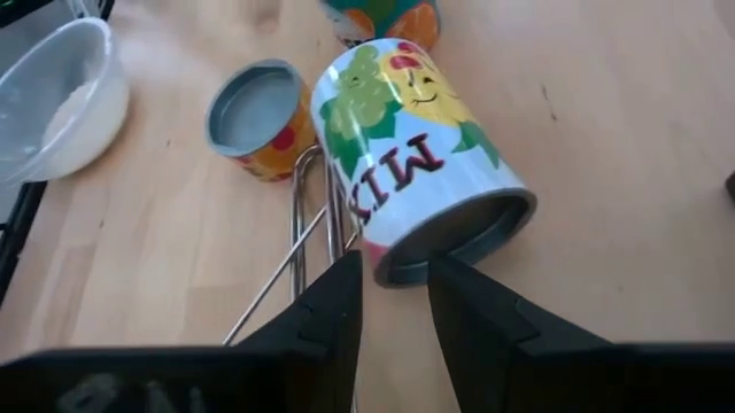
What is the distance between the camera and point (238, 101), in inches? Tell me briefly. 8.7 in or so.
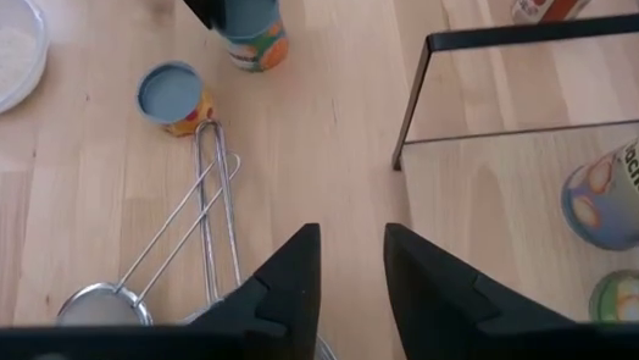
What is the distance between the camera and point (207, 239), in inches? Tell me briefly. 13.9 in or so.
